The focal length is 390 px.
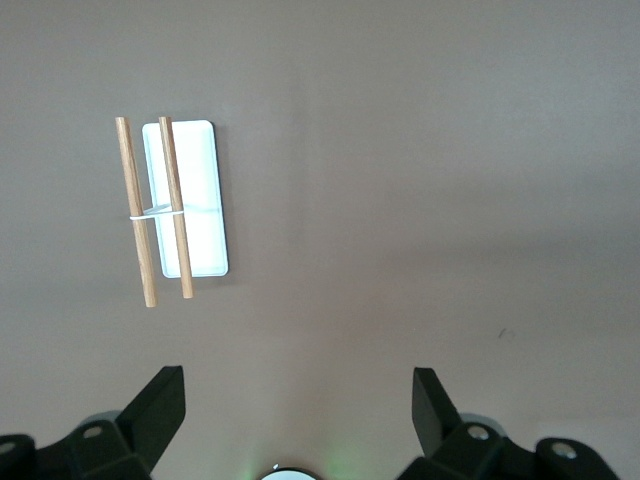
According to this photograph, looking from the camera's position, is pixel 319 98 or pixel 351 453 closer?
pixel 319 98

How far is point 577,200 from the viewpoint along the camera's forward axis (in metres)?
0.595

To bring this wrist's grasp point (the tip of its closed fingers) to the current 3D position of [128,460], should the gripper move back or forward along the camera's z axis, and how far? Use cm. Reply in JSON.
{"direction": "back", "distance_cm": 7.8}

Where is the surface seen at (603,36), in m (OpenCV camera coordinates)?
(0.398, -0.295, 0.546)

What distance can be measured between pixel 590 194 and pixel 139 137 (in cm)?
69.9

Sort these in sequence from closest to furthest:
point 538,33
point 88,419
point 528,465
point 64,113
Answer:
point 528,465
point 538,33
point 64,113
point 88,419

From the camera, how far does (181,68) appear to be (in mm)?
567

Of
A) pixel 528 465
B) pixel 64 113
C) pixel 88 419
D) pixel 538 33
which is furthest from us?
pixel 88 419

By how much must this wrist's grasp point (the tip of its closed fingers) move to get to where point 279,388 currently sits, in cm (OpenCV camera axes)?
(-6.6, 18.9, 50.9)

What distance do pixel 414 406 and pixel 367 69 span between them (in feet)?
1.714

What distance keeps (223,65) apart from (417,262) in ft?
1.377

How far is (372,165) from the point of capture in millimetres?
591

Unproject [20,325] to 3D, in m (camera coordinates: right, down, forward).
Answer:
(-0.519, 0.139, 0.658)

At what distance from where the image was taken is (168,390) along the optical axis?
0.446ft

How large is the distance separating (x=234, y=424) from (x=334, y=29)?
0.669 metres

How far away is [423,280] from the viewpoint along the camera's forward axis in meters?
0.627

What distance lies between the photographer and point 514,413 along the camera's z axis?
26.55 inches

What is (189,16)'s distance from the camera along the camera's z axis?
55.2 cm

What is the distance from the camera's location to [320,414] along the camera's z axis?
68.3 cm

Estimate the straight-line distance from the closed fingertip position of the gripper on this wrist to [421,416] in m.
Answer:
0.053

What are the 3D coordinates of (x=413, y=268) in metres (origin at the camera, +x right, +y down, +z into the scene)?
(0.145, 0.039, 0.623)

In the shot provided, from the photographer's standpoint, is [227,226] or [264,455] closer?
[227,226]

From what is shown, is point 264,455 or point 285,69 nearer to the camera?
point 285,69

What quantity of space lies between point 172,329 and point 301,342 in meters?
0.220

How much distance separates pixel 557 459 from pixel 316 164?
1.748ft

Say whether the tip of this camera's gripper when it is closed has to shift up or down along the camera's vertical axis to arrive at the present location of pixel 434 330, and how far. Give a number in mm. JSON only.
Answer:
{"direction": "down", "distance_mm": 81}

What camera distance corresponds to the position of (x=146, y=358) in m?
0.667
